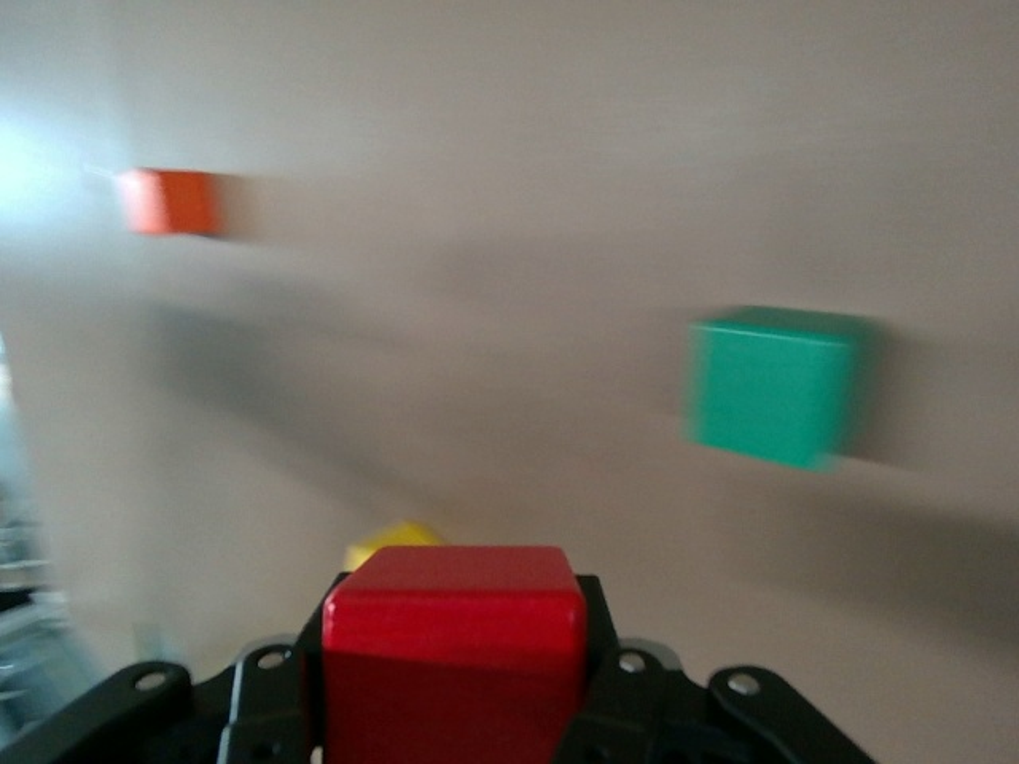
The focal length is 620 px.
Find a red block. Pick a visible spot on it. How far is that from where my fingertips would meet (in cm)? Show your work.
Where the fingertips would meet: pixel (473, 608), depth ≈ 16.4 cm
Red block: pixel (454, 645), depth ≈ 12.1 cm
Forward = object depth - fingertip depth = 12.1 - 16.4 = -4.3 cm
Right of the fingertips ≈ -0.1 cm
Down from the fingertips ≈ -0.8 cm
Total distance = √(forward² + right² + down²) = √((-4.3)² + (-0.1)² + (-0.8)²) = 4.4 cm
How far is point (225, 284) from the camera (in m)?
0.535
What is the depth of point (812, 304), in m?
0.245
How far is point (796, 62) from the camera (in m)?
0.230
